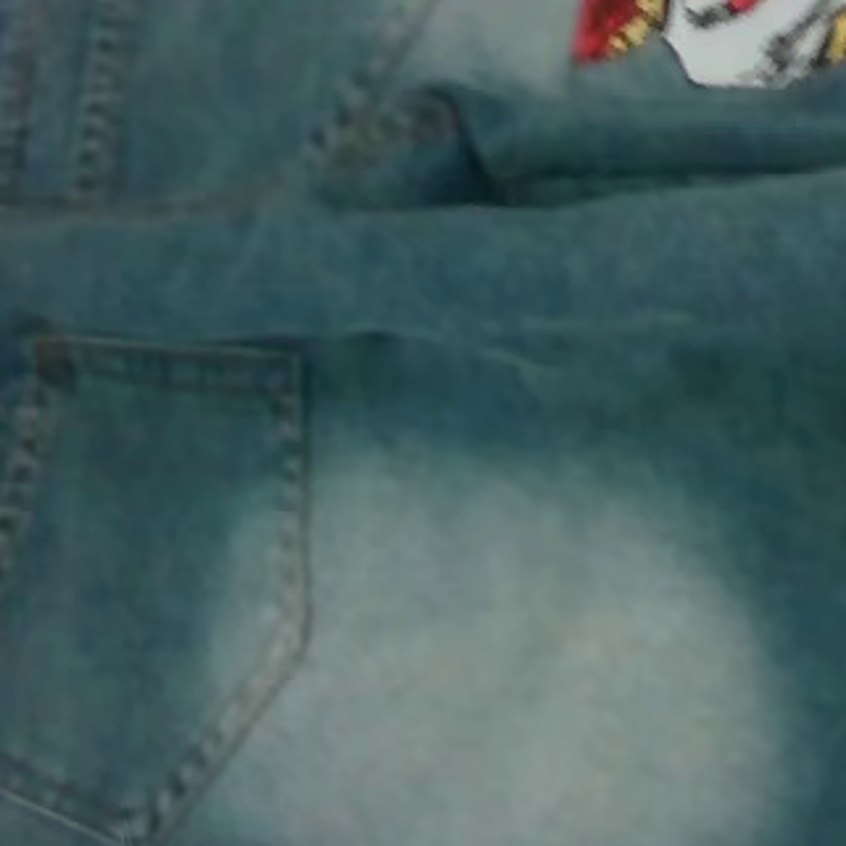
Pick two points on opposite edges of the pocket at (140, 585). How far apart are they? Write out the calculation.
Actual span ≈ 11.3 cm
Edges: (68, 824), (212, 348)
Span in the image = √((212 - 68)² + (824 - 348)²) = 497 px
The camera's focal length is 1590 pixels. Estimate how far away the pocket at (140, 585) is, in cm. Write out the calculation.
Distance from the camera = focal length · actual span / span in the image = 1590 · 11.3 / 497 = 36.2 cm
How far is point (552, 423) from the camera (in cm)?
30.3
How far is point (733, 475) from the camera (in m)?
0.278
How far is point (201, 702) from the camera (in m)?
0.347
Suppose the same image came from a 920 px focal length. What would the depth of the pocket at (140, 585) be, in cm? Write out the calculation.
Distance from the camera = focal length · actual span / span in the image = 920 · 11.3 / 497 = 20.9 cm
